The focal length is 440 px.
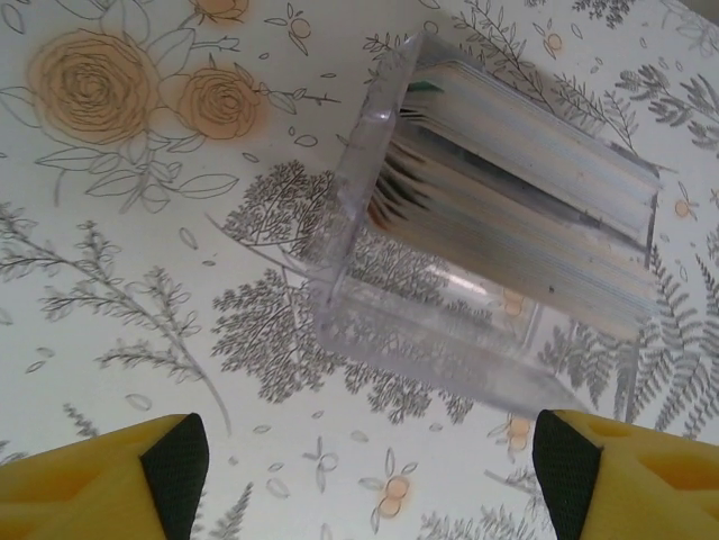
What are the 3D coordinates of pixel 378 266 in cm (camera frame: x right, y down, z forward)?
(0.6, -0.2, 17.7)

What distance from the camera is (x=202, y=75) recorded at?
159 millimetres

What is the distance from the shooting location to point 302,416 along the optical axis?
0.550ft

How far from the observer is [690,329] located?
0.732 ft

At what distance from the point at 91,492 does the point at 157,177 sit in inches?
4.69

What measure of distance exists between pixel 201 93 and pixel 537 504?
222 mm

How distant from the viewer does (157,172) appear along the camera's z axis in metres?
0.155

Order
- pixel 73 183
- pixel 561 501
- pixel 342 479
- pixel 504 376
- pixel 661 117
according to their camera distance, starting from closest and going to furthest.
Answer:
pixel 561 501, pixel 73 183, pixel 342 479, pixel 504 376, pixel 661 117

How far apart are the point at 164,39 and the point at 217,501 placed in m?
0.168

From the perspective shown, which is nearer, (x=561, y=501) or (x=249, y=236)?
(x=561, y=501)

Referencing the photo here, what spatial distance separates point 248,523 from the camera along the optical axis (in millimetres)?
162

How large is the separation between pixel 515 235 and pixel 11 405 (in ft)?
0.545

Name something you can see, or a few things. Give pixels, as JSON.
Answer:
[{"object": "credit cards", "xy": [528, 169]}, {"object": "clear plastic box", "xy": [371, 304]}]

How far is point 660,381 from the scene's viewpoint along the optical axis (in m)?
0.217

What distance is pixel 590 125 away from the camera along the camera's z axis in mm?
207

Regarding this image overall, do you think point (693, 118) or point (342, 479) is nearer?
point (342, 479)

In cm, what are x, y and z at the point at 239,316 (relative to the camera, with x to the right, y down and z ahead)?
(-4.6, 1.7, 16.2)

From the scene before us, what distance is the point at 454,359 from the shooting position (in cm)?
18.6
